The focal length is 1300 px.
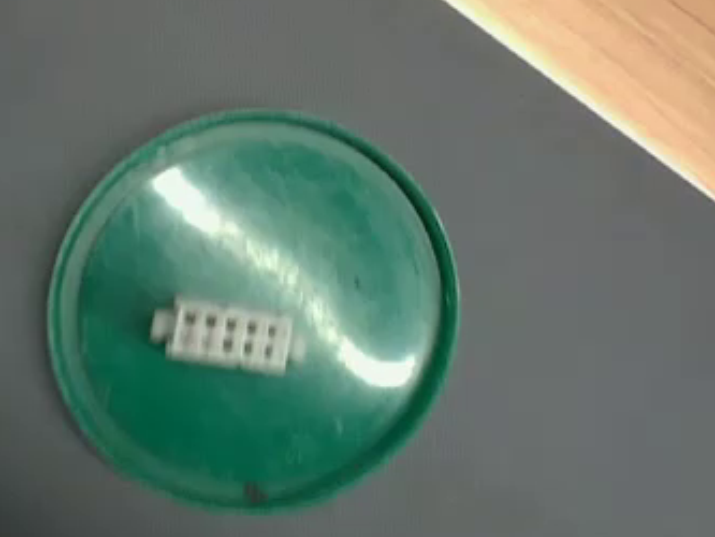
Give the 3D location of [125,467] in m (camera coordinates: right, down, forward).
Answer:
(-0.050, 0.043, 0.286)

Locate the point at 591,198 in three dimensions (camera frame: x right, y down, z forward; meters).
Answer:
(0.056, -0.017, 0.309)

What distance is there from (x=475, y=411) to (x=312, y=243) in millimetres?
55

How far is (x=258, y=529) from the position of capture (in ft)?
0.96

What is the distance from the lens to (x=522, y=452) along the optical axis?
0.31m

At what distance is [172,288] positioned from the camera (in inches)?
11.30

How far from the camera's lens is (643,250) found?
12.30 inches

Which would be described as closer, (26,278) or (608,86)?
(26,278)

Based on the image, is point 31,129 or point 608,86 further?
point 608,86

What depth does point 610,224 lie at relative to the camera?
0.31 metres

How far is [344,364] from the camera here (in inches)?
11.62

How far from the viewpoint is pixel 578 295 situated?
30.9 cm

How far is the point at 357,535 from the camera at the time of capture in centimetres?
29.9

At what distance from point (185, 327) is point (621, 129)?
0.11m

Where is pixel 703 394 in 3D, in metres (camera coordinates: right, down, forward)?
(0.084, 0.030, 0.316)

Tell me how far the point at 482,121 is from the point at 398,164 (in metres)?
0.02

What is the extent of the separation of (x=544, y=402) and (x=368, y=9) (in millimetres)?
101

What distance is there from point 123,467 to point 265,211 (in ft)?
0.21

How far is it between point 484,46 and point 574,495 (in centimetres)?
10.8

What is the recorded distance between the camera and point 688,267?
31.5cm
